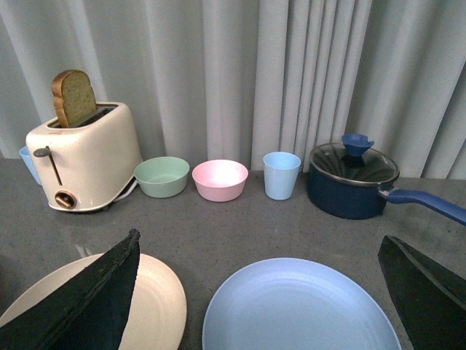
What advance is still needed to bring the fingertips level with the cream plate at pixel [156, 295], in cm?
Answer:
Still 18.0 centimetres.
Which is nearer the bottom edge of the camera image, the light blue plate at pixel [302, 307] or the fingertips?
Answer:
The light blue plate at pixel [302, 307] is closer to the bottom edge than the fingertips.
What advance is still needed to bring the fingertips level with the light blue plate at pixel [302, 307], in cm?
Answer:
Still 16.9 centimetres.
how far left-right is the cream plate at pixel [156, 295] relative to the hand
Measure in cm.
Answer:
Approximately 11.1 centimetres to the left.
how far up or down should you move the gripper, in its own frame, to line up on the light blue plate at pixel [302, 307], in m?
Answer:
It's 0.268 metres down in the gripper's frame.
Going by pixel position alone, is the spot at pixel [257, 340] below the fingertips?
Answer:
Yes.
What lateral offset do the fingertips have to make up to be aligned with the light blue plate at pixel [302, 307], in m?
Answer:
From here, 0.083 metres to the right.
